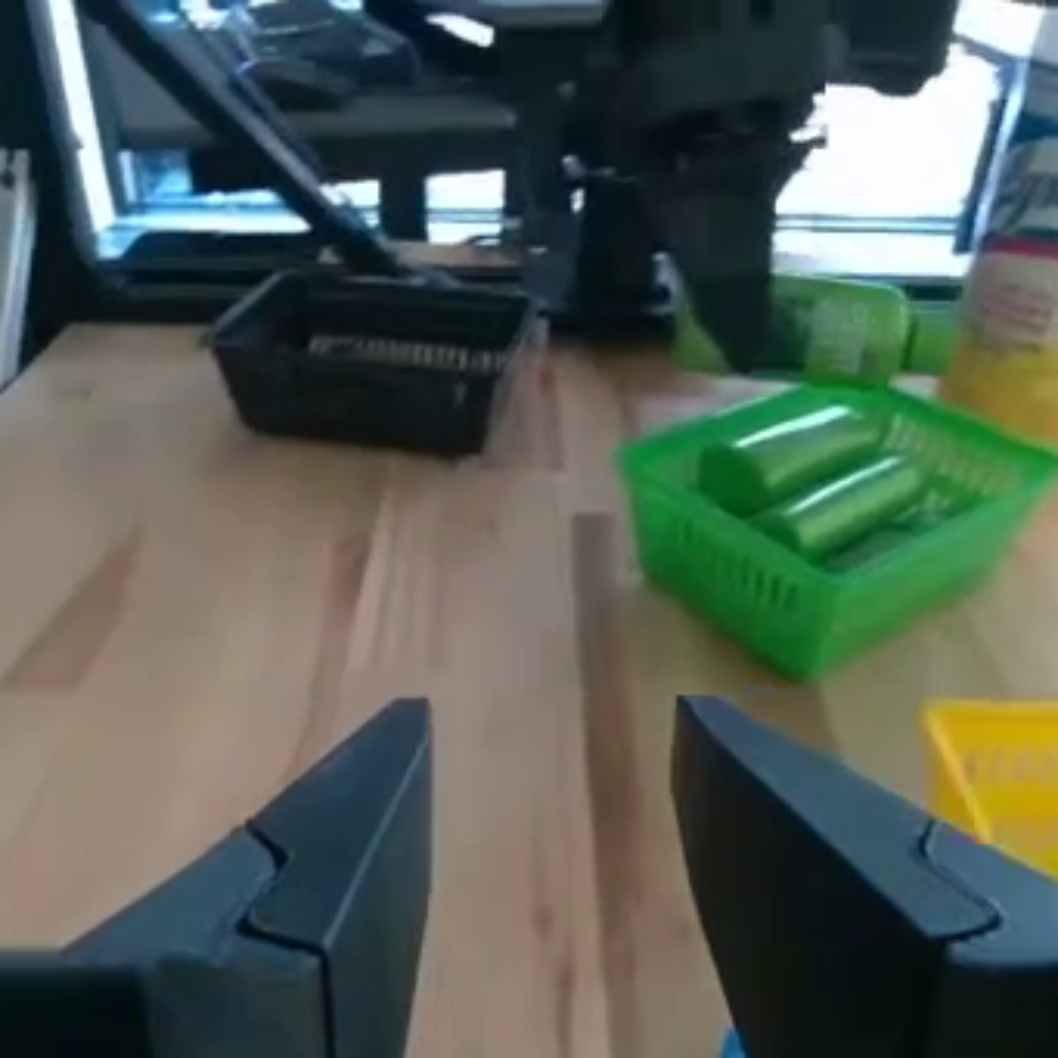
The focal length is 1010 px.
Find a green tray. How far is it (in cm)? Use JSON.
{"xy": [802, 615], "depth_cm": 35.3}
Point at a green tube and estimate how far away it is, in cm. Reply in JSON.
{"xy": [752, 470], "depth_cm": 39.3}
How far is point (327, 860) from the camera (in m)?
0.07
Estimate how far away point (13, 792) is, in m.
0.32
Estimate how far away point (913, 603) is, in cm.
38.9
